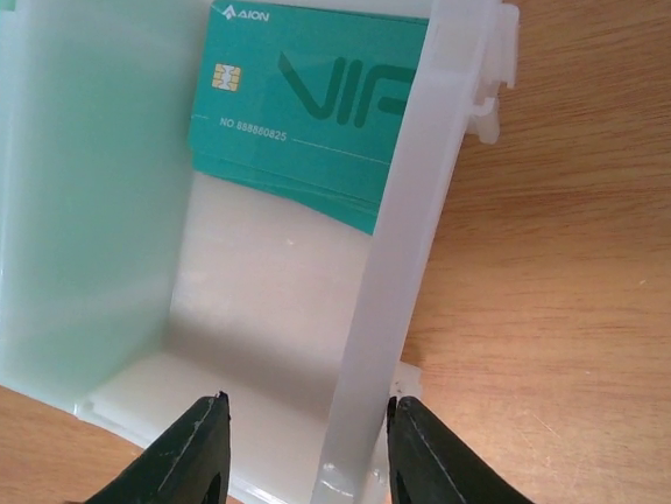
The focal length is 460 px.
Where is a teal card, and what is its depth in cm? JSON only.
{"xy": [304, 86], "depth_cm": 14.8}
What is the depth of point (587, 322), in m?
0.139
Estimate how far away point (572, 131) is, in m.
0.135
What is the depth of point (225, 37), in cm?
15.8
